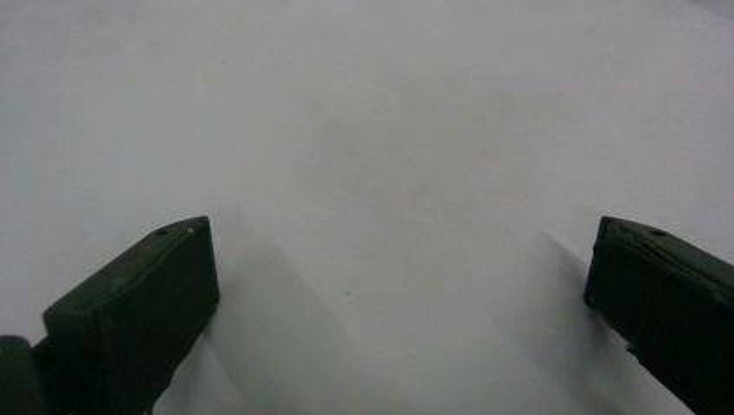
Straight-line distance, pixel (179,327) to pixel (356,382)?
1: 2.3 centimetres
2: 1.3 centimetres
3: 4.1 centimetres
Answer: 3
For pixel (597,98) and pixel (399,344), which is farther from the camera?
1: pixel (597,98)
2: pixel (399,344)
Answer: 1
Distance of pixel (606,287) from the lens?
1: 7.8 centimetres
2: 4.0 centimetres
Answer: 1
